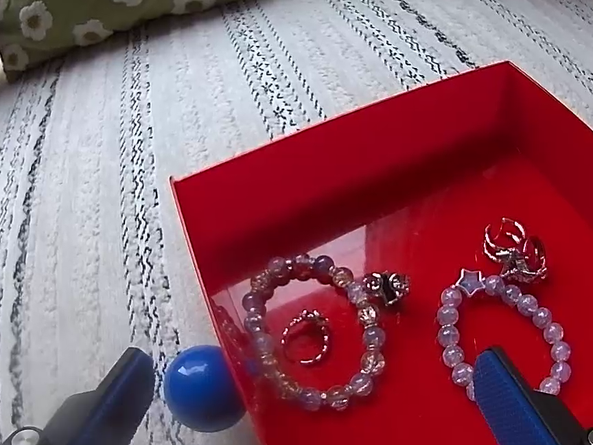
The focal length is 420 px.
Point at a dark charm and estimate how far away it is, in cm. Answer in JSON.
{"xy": [389, 288], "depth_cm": 19.1}
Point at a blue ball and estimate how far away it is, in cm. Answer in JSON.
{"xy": [204, 387], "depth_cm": 13.8}
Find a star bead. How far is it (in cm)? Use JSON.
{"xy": [471, 283], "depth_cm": 18.9}
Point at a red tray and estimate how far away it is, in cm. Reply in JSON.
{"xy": [447, 130], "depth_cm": 22.9}
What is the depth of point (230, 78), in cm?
31.8
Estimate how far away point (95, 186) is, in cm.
27.0
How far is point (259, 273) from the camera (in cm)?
21.3
